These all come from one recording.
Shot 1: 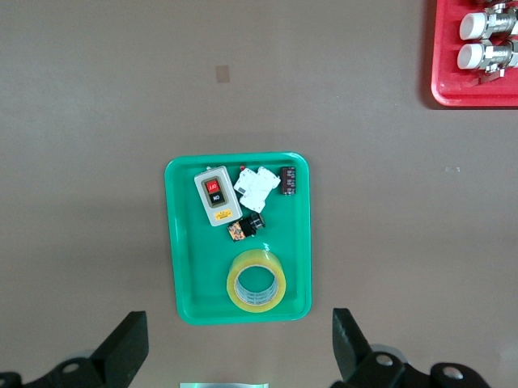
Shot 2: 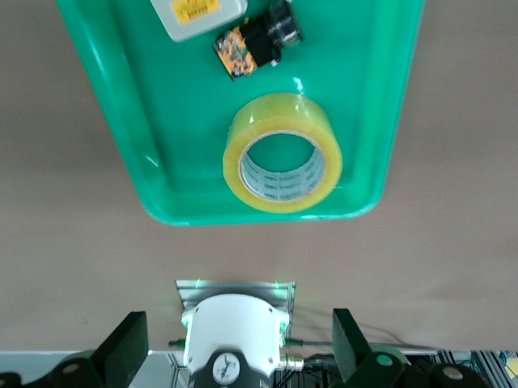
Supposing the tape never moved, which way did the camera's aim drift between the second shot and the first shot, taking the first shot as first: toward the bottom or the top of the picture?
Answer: the bottom
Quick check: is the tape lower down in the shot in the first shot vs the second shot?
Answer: yes
